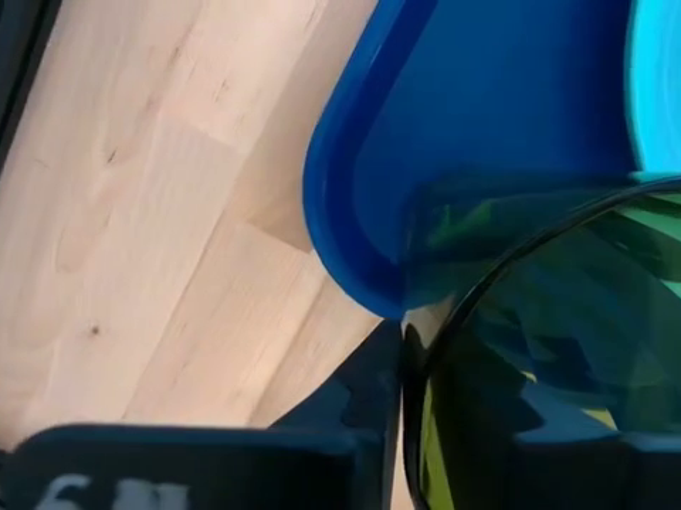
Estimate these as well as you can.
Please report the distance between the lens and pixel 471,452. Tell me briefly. 71 millimetres from the camera.
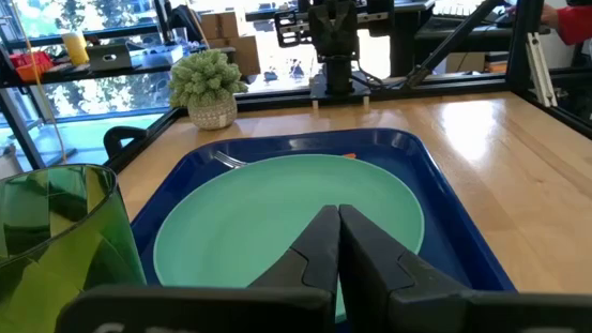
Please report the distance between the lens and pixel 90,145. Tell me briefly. 2832 millimetres from the camera.
